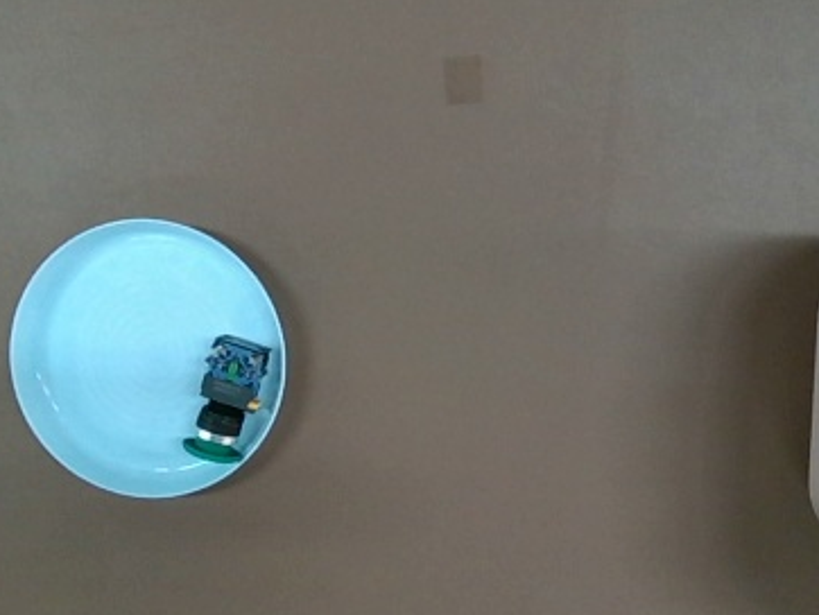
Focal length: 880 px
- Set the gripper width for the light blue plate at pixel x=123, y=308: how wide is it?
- Measured across, the light blue plate at pixel x=123, y=308 comes to 0.182 m.
